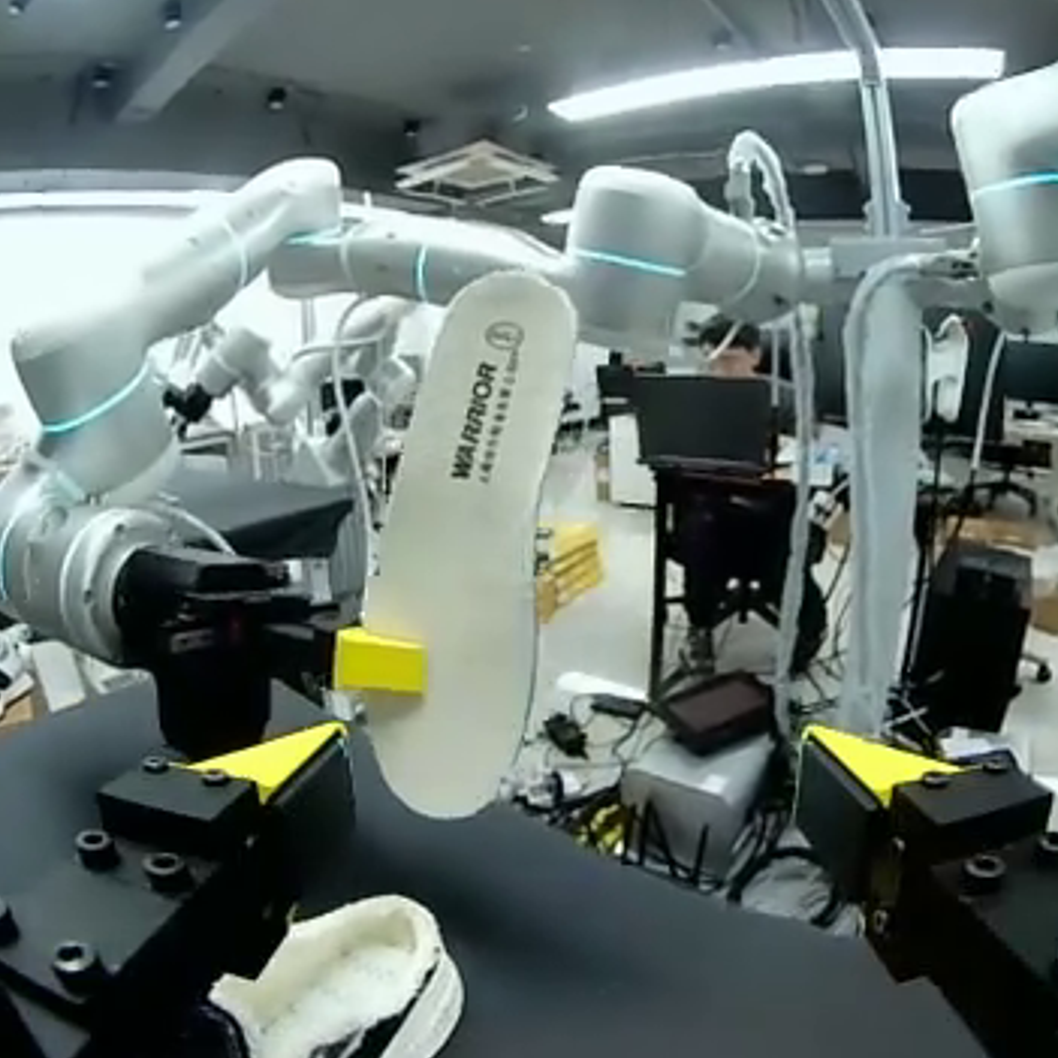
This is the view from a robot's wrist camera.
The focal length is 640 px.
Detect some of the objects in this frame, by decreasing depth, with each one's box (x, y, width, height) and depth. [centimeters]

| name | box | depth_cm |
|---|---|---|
| black computer monitor | [633, 374, 142, 99] | 156.2 |
| black computer tower | [910, 543, 121, 189] | 118.1 |

